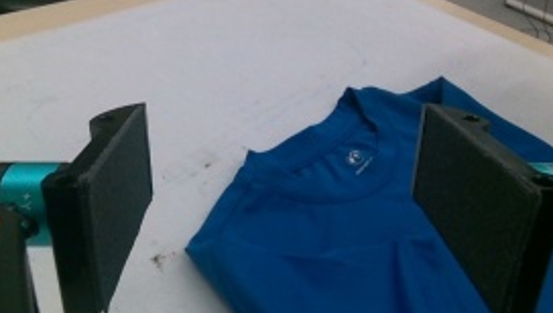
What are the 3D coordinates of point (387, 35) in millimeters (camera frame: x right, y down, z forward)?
(119, -132, 481)

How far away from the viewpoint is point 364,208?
0.281m

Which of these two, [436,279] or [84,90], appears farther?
[84,90]

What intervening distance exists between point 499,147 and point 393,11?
1.609ft

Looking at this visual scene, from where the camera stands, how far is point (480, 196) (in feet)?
0.285

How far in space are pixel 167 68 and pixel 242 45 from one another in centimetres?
8.2

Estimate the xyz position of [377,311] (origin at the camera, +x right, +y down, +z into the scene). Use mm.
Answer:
(50, 77, 228)

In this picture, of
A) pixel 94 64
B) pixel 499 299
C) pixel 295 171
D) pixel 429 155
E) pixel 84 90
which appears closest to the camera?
pixel 499 299

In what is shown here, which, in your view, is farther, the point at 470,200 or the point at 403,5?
the point at 403,5

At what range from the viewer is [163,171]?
0.273 meters

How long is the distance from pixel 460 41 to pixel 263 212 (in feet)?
1.183

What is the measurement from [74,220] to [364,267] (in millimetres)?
201

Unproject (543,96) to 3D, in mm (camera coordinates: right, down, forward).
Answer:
(258, -59, 441)

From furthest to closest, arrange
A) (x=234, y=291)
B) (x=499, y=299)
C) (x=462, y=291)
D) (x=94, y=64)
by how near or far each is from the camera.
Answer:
(x=94, y=64), (x=462, y=291), (x=234, y=291), (x=499, y=299)

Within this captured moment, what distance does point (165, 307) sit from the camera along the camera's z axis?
21.0 cm

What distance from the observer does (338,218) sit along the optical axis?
27.0 centimetres

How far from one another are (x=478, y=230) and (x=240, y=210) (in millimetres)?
181

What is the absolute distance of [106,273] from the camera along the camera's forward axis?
79 mm

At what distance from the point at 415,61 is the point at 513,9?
2473mm

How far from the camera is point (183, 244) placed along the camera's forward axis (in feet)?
0.778

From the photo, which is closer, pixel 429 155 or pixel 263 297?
pixel 429 155

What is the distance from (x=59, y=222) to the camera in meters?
0.071

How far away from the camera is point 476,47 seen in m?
0.498
